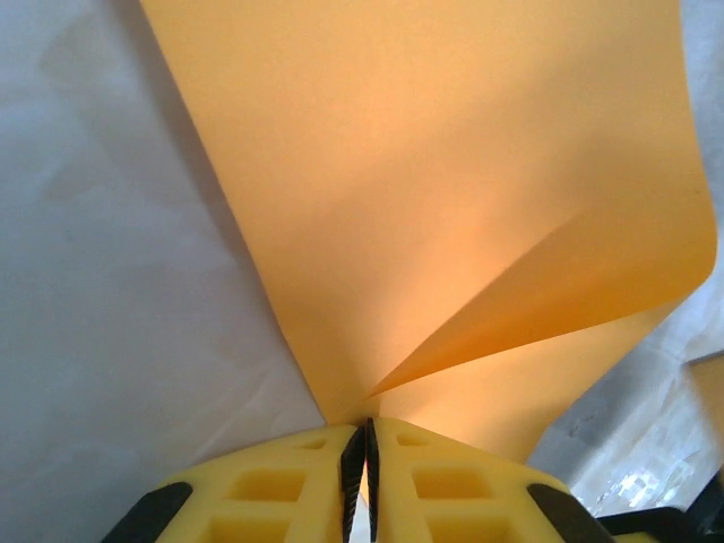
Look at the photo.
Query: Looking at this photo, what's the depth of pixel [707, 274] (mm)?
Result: about 159 mm
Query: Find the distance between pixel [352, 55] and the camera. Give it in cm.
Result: about 6.3 cm
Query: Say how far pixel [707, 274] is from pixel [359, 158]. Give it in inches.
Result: about 6.2 in
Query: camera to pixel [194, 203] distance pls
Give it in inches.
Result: about 2.3 in
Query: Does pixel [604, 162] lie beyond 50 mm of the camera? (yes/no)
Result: yes
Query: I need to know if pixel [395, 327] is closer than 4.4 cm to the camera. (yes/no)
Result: no
